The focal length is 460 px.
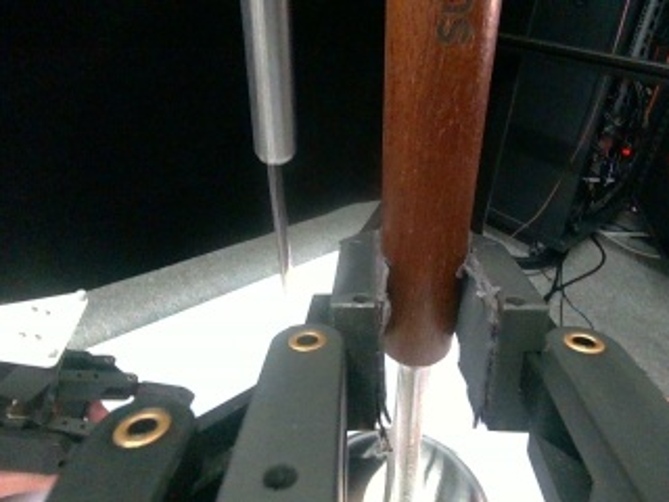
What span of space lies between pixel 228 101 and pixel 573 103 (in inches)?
40.28

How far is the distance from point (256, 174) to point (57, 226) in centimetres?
54.2

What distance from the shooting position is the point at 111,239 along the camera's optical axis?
50.08 inches

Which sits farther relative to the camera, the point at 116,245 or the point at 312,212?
the point at 312,212

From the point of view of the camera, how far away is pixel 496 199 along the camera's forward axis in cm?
172.5

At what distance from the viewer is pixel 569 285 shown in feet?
5.03

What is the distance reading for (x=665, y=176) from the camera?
1583mm

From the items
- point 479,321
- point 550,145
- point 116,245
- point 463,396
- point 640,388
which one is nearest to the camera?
point 640,388

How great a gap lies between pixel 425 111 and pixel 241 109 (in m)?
1.32

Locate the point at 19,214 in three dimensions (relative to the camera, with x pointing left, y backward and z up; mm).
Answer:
(728, -1119, 85)

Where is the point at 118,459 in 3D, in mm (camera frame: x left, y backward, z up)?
(25, -54, -24)

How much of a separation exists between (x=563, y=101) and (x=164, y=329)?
4.473 ft

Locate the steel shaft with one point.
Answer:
(406, 417)

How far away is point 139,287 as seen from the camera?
1.44 metres

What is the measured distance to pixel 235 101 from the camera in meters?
1.29

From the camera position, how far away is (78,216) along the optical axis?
1195 mm

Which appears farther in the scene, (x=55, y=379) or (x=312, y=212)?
(x=312, y=212)

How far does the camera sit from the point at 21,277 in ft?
3.90
